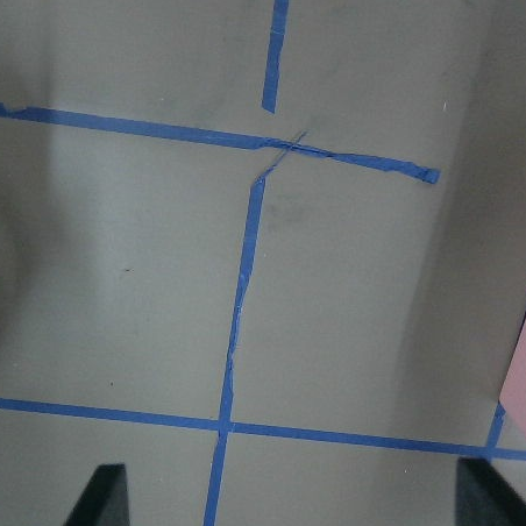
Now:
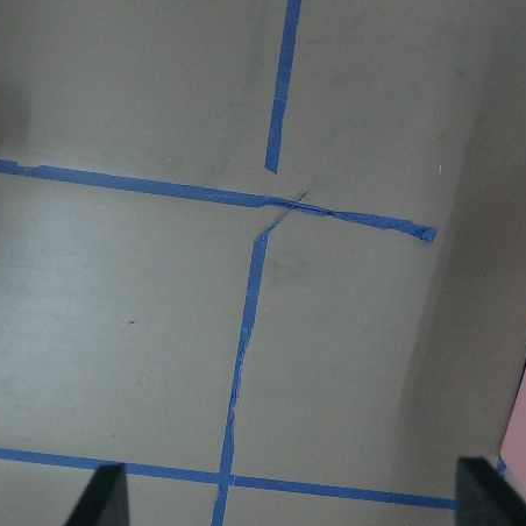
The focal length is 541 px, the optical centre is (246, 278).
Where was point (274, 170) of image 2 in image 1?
[271, 110]
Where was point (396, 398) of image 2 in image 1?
[396, 345]
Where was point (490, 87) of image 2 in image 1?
[499, 18]
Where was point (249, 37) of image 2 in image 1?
out of view
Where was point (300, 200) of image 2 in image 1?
[299, 141]
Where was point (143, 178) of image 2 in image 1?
[135, 119]
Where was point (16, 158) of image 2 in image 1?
[1, 100]
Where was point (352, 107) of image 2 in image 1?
[353, 41]
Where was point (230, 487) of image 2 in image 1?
[230, 433]
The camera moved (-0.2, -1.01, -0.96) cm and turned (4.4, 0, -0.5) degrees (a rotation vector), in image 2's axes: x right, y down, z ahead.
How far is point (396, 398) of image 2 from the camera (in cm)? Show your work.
Same point in image 1: (396, 345)
Lens distortion: small
Corrected for the turn = (396, 345) rotated by (-4.4, 0, 0.5) degrees = (397, 389)
Shift in y = 389 - 398 = -9 px, too small to triangulate
Estimated depth ≈ 44.8 cm
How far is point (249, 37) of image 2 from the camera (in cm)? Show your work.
Same point in image 1: out of view, so can't triangulate
Estimated depth ≈ 39.3 cm
